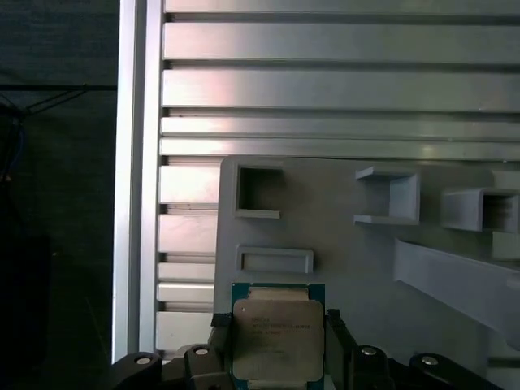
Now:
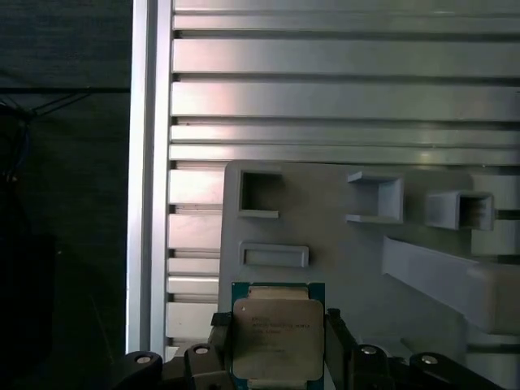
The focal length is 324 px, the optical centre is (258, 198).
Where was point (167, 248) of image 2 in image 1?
[158, 251]
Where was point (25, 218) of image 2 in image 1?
[19, 218]
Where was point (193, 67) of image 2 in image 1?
[186, 54]
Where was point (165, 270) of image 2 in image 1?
[155, 275]
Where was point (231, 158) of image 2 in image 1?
[227, 152]
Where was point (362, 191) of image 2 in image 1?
[372, 189]
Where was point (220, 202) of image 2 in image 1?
[215, 201]
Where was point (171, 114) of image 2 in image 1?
[161, 105]
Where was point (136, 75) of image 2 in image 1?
[124, 63]
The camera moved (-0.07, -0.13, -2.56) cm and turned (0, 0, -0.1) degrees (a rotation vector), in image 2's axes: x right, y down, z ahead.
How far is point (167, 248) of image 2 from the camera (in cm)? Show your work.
Match in image 1: (158, 251)
Lens distortion: small
Corrected for the turn = (158, 251) rotated by (0, 0, 0.1) degrees = (158, 251)
Parallax in x = 158 - 167 = -9 px, too small to triangulate
Depth by eye: about 29.2 cm
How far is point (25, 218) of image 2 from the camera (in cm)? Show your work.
Match in image 1: (19, 218)
Lens distortion: small
Corrected for the turn = (19, 218) rotated by (0, 0, 0.1) degrees = (19, 218)
Parallax in x = 19 - 25 = -6 px, too small to triangulate
Depth by eye: about 114.2 cm
